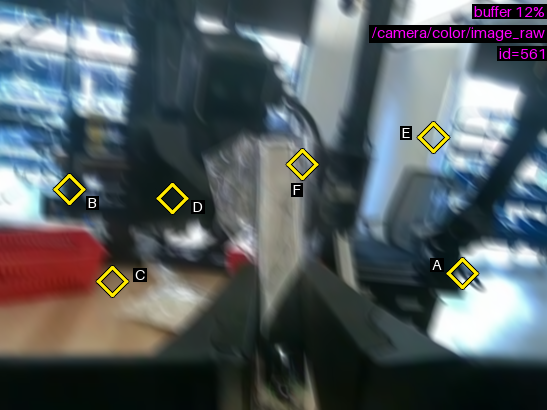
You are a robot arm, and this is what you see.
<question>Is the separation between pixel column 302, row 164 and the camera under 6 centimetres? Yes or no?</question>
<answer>No.</answer>
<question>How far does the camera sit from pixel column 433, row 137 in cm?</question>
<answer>392.8 centimetres.</answer>
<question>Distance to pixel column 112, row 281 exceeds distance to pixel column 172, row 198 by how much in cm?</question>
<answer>31.7 centimetres.</answer>
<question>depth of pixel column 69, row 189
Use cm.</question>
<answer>20.4 centimetres.</answer>
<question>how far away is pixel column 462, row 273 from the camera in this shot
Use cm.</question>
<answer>74.2 centimetres.</answer>
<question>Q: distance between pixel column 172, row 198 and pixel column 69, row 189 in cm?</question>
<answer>6.2 centimetres.</answer>
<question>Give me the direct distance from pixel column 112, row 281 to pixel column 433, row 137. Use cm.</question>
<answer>398.1 centimetres.</answer>
